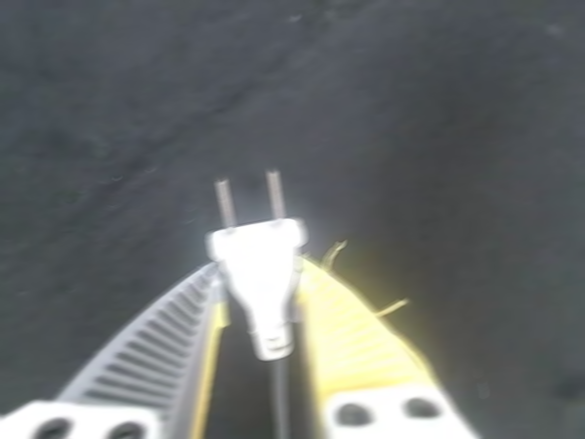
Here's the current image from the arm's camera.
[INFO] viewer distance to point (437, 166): 0.132 meters.
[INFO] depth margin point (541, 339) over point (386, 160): 0.039 meters.
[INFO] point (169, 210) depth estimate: 0.117 meters.
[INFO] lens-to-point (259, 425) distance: 0.149 meters.
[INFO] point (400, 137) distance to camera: 0.125 meters.
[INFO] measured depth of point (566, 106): 0.133 meters.
